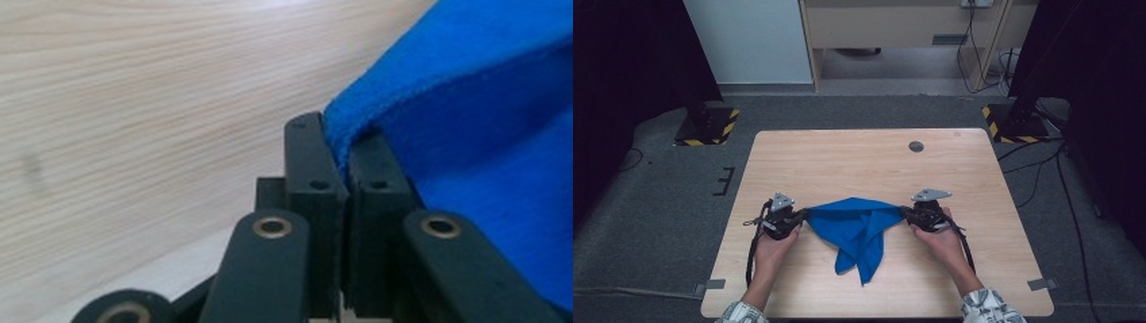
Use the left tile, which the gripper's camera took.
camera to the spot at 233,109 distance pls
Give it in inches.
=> The spot at 233,109 has a depth from the camera of 6.2 inches.
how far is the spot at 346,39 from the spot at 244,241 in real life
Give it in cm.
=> The distance from the spot at 244,241 to the spot at 346,39 is 13.0 centimeters.
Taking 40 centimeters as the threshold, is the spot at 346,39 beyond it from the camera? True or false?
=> False
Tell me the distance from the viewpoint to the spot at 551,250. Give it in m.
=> The spot at 551,250 sits 0.116 meters from the camera.
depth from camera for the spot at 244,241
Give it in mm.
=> The distance between the lens and the spot at 244,241 is 70 millimeters.
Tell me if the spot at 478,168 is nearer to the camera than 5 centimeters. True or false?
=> False
